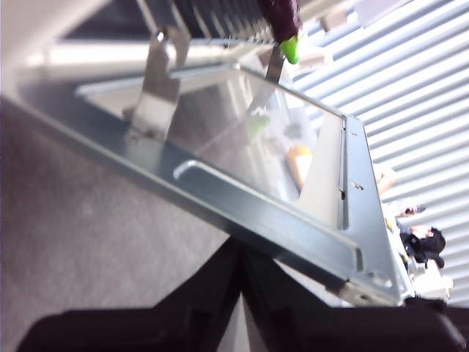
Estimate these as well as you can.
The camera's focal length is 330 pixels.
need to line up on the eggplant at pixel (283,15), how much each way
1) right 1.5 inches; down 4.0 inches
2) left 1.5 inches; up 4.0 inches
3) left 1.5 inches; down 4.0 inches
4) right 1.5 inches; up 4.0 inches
4
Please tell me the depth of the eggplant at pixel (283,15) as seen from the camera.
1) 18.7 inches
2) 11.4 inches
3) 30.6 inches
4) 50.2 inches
2
